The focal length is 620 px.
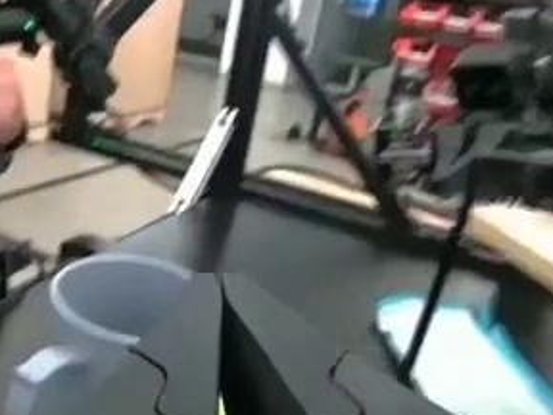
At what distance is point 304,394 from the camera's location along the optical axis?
6.6 centimetres

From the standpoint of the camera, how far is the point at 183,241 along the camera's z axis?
0.629 metres

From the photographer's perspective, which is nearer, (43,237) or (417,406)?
(417,406)

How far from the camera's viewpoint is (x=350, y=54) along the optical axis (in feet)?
15.051

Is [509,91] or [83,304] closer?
[83,304]

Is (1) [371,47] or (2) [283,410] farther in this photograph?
(1) [371,47]

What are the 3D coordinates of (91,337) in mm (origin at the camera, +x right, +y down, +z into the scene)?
(-84, 60, 276)

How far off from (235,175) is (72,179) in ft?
9.218

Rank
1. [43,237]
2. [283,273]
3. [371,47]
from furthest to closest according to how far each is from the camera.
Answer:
1. [371,47]
2. [43,237]
3. [283,273]

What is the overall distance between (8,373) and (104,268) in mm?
108

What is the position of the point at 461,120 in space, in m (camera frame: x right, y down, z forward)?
(0.152, -0.074, 0.561)

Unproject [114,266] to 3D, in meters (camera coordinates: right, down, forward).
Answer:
(-0.092, 0.033, 0.343)

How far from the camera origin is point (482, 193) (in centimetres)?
52.1

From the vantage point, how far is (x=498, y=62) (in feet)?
1.724

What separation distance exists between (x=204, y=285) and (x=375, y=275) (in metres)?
0.568

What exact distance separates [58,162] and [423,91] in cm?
215.0

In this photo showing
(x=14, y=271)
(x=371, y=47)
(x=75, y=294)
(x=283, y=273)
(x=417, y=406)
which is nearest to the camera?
(x=417, y=406)

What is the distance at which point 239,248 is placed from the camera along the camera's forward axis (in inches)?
25.43

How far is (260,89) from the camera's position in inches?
30.18

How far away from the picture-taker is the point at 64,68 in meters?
0.834

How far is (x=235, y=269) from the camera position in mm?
592

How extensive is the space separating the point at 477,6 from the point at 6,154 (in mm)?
1959

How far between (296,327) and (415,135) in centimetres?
53.6
